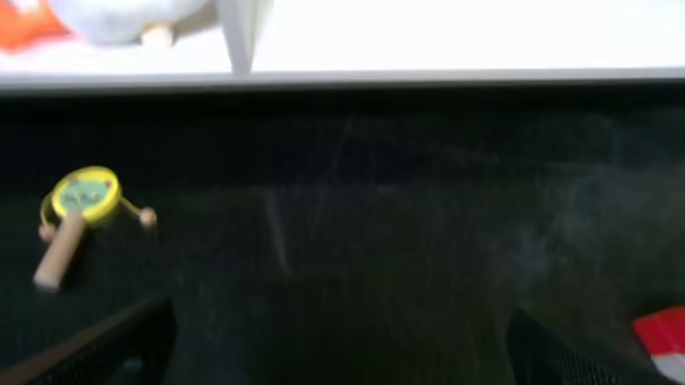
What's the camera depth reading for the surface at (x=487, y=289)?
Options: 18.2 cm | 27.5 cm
27.5 cm
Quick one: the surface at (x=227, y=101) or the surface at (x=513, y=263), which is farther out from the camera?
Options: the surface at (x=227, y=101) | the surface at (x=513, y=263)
the surface at (x=227, y=101)
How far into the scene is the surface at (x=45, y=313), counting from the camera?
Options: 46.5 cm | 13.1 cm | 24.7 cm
24.7 cm
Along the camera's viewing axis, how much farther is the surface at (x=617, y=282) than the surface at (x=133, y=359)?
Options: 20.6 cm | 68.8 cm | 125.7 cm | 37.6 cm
20.6 cm
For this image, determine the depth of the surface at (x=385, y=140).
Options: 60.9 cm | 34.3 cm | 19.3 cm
34.3 cm
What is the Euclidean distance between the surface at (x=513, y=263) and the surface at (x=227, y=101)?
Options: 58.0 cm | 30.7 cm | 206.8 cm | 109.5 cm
30.7 cm
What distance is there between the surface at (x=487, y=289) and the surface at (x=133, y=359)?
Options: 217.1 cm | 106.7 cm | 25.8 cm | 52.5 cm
25.8 cm
